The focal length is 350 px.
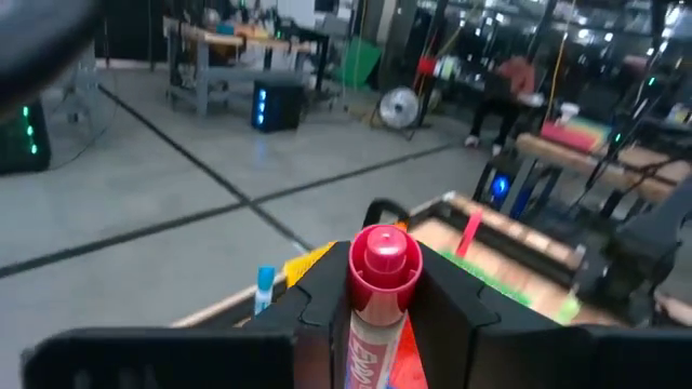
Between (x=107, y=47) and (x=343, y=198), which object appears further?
(x=107, y=47)

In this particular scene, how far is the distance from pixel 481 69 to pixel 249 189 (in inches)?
122.11

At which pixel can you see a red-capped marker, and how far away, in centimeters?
(381, 283), 8.0 centimeters

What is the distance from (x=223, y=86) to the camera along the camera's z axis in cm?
369.6

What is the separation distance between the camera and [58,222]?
71.05 inches

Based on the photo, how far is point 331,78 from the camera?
17.955 feet

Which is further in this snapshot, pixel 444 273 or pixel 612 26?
pixel 612 26

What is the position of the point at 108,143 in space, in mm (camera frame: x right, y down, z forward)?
(-1854, -424, 2684)

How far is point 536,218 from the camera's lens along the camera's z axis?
8.442ft

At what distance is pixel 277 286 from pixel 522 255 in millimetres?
508

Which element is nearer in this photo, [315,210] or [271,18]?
[315,210]

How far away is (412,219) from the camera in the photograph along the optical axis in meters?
0.752

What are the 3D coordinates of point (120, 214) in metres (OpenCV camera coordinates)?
(-1.285, 0.094, 1.960)

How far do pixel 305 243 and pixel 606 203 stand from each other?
250.3cm

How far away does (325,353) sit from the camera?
0.178 ft

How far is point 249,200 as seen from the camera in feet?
7.725

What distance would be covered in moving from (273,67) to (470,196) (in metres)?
2.476

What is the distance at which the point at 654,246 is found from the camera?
553mm
